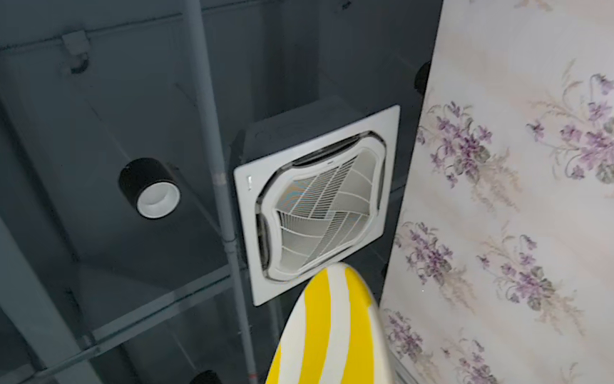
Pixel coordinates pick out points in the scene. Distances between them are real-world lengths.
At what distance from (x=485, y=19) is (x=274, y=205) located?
6.092ft

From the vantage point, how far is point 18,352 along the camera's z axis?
8.470 ft

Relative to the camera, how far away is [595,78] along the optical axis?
1.504 feet

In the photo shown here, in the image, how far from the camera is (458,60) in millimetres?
601

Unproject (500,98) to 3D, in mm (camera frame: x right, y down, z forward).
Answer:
(238, -106, 563)

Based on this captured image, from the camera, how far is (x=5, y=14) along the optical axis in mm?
2170

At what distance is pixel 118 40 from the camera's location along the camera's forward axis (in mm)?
2417

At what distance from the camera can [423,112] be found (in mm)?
679

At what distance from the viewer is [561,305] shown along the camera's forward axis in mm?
571

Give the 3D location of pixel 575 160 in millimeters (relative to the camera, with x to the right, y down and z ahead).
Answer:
(303, -35, 499)

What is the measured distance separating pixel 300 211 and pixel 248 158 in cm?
41.0

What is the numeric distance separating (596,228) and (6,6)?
2.293 metres

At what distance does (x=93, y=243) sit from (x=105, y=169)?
1.382ft

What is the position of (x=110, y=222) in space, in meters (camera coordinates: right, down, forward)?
(-1.012, 0.171, 2.828)

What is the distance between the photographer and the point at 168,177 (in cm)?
186.8

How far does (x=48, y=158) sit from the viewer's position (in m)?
2.503

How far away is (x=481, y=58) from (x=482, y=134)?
8.9 cm
